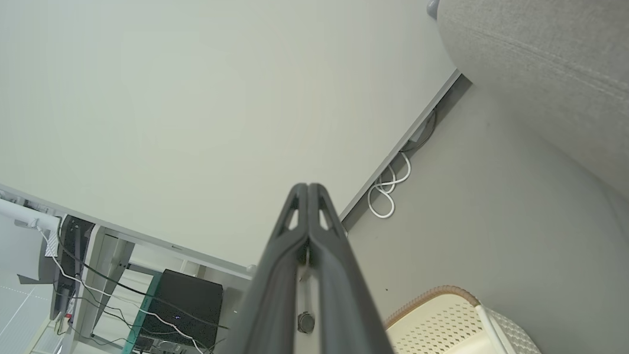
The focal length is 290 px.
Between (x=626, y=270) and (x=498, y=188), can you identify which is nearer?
(x=626, y=270)

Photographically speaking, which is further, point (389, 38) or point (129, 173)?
point (129, 173)

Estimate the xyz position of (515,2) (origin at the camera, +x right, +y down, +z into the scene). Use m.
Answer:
(0.177, -0.154, 0.247)

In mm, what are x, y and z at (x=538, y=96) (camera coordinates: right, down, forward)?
(191, -69, 242)

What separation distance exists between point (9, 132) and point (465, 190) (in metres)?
1.127

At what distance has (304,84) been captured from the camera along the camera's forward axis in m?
0.702

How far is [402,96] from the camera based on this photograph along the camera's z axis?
0.744 meters

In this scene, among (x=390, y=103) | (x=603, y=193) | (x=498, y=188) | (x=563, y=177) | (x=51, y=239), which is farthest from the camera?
(x=51, y=239)

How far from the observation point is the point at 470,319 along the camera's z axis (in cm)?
45.3

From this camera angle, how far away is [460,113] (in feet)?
2.487

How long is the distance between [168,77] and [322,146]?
1.359ft

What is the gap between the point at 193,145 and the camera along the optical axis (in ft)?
2.493

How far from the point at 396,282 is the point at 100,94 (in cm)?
84.9

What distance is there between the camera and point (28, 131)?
69.2cm

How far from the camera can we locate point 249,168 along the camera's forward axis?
812 millimetres

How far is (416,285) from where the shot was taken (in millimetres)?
657

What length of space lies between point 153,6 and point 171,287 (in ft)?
6.581

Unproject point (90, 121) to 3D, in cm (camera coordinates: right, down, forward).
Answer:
(-56.1, -14.0, 69.6)

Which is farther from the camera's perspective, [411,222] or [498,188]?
[411,222]

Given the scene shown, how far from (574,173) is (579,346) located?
263 millimetres

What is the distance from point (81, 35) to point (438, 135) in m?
0.890

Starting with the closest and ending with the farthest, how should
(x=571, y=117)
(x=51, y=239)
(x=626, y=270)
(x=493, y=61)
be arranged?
(x=571, y=117)
(x=493, y=61)
(x=626, y=270)
(x=51, y=239)

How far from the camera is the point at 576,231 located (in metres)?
0.433
